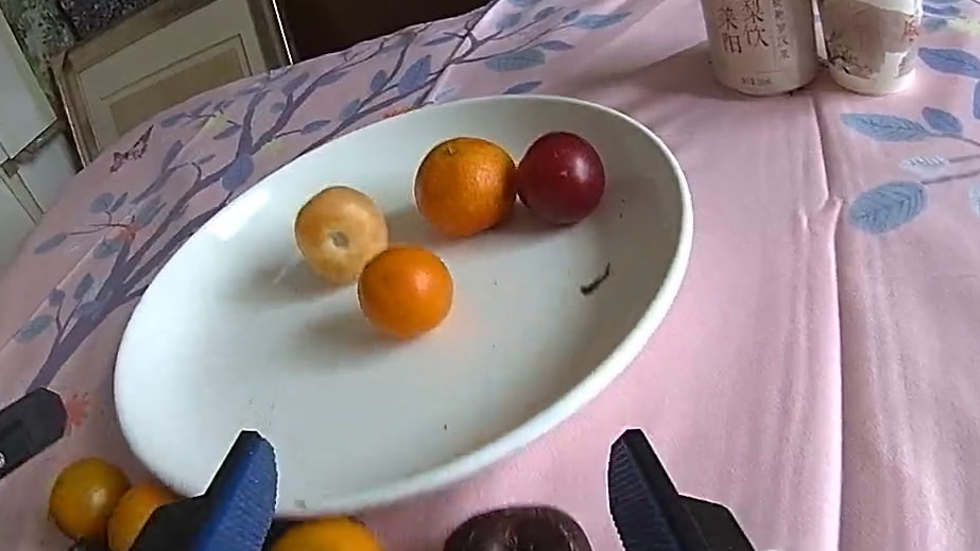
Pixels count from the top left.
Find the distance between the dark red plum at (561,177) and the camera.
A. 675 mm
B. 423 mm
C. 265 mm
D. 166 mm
C. 265 mm
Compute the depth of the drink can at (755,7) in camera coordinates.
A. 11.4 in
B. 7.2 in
A. 11.4 in
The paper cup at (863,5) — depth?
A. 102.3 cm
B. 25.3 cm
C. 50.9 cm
B. 25.3 cm
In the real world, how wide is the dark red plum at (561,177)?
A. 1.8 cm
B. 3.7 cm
B. 3.7 cm
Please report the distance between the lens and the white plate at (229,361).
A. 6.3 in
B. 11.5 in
B. 11.5 in
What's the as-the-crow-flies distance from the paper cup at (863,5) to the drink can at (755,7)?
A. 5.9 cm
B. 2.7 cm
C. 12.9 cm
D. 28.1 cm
A. 5.9 cm
